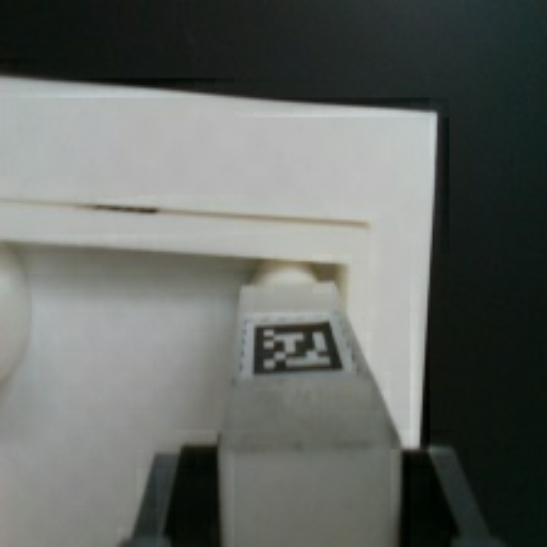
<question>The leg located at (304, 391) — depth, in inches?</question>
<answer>around 3.0in</answer>
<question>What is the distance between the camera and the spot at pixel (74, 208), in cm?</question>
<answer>around 12.0cm</answer>
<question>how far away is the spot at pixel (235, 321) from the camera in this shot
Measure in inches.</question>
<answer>around 6.1in</answer>
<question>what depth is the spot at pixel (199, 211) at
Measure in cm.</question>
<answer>around 12.1cm</answer>
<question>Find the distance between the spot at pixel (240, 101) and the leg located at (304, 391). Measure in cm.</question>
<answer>around 6.1cm</answer>
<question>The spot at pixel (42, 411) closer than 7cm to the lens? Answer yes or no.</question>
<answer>no</answer>
